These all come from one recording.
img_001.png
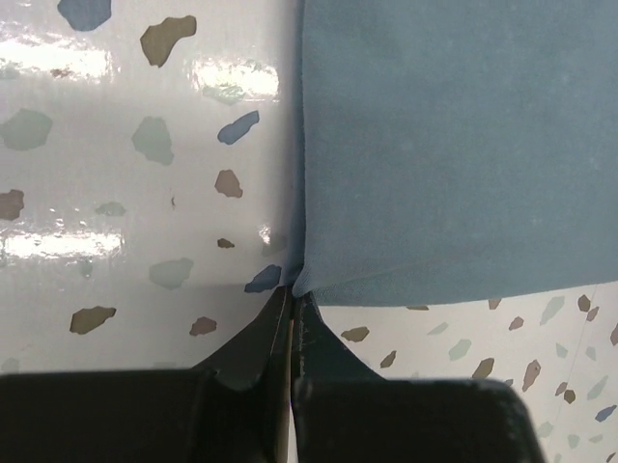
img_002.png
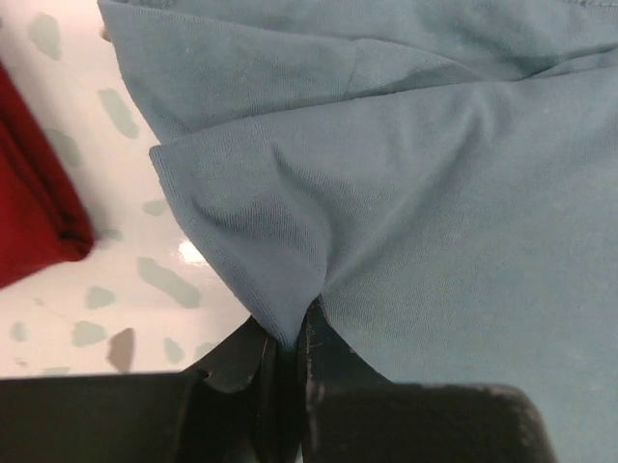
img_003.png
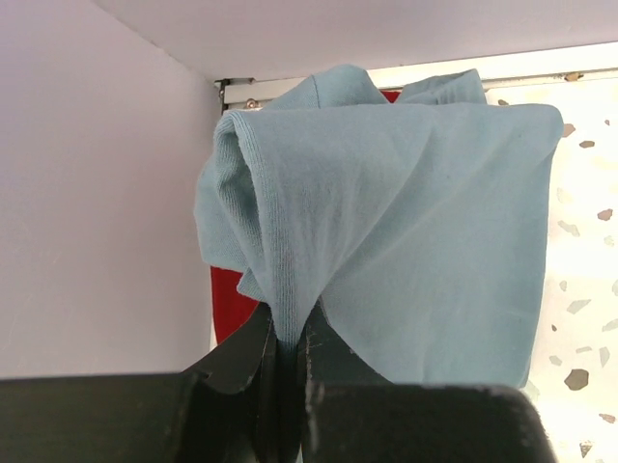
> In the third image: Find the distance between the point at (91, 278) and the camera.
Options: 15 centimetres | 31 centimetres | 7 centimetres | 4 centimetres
31 centimetres
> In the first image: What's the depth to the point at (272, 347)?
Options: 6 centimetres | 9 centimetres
9 centimetres
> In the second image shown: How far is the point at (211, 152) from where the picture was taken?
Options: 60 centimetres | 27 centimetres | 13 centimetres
13 centimetres
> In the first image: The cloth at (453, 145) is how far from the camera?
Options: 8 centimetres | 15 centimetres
15 centimetres
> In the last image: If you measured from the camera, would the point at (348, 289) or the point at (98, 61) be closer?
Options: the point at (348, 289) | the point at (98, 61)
the point at (348, 289)
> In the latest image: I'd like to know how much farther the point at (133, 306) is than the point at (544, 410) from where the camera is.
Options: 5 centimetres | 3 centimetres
5 centimetres
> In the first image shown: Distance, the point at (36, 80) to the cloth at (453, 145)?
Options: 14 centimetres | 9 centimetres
14 centimetres
